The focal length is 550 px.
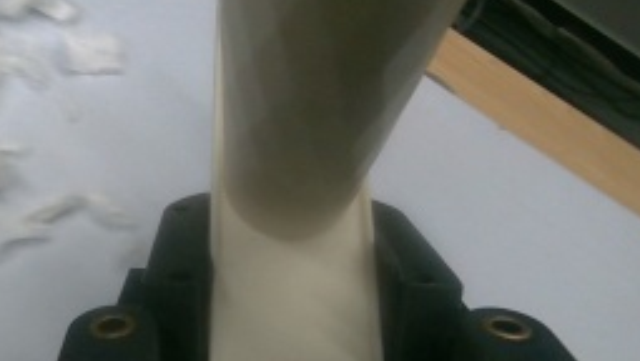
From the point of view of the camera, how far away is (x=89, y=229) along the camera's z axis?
0.205m

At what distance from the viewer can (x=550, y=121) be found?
1.297ft

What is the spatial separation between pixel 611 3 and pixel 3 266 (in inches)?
61.40

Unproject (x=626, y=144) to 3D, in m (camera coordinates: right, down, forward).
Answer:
(0.206, -0.023, 0.412)

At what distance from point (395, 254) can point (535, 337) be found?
0.076 ft

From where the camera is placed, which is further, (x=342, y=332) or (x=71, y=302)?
(x=71, y=302)

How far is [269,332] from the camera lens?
0.270 ft

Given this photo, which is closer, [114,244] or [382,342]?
[382,342]

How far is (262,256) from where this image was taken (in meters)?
0.090

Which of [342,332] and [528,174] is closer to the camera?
[342,332]

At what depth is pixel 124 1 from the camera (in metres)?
0.293

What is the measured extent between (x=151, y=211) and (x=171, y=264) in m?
0.148

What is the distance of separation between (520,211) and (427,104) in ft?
0.260

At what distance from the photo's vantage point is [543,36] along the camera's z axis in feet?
5.776

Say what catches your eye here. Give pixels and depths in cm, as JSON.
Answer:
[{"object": "brush handle", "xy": [299, 239], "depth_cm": 9.3}]

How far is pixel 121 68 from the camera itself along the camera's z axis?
0.263 meters

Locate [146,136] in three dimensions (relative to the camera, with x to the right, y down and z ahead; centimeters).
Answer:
(-7.9, -2.0, 24.4)

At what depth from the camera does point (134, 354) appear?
63 millimetres
